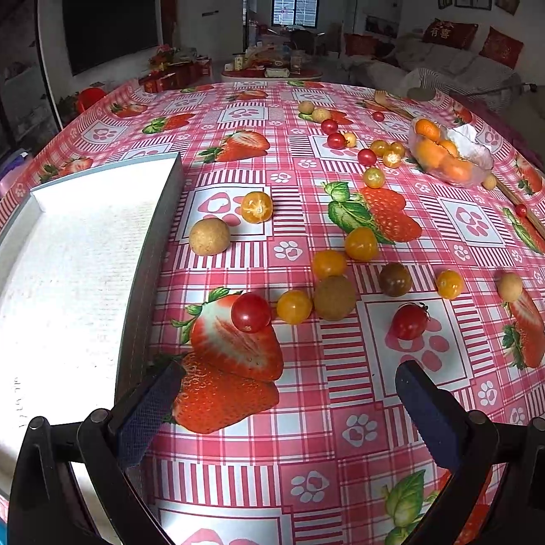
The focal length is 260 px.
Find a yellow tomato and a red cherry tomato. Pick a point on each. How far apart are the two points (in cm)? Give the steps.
Yellow tomato: at (294, 307), depth ≈ 14.1 cm
Red cherry tomato: at (251, 312), depth ≈ 13.7 cm
Gap across the image ≈ 2.3 cm
Depth gap = 14.1 − 13.7 = 0.4 cm
Total distance = √(gap across the image² + depth gap²) = √(2.3² + 0.4²) = 2.3 cm
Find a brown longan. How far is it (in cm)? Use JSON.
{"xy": [335, 298], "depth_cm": 14.0}
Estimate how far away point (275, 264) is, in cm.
17.5
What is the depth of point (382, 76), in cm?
145.4
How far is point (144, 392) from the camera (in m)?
0.076
